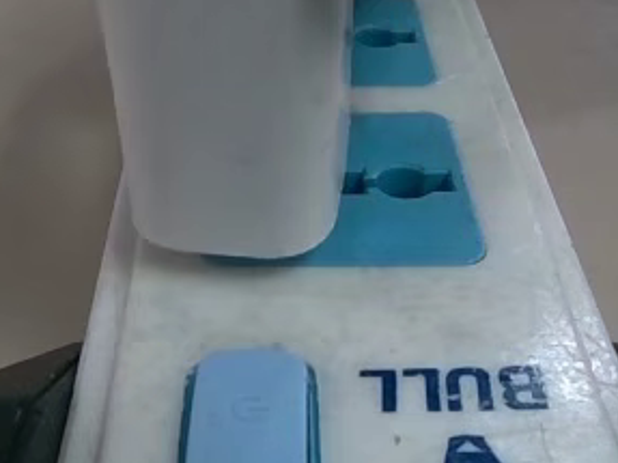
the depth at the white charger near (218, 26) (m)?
Close to 0.077 m.

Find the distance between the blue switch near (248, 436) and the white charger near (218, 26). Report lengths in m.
Somewhere around 0.037 m.

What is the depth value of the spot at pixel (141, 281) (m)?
Estimated at 0.097 m.

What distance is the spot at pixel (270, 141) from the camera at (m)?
Roughly 0.088 m.

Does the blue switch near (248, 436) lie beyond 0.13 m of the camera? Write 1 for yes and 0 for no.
0

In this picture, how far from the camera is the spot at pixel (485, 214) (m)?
That's 0.110 m.

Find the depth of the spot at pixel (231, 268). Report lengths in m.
Estimated at 0.099 m.

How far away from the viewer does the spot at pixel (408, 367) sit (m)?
Roughly 0.089 m.

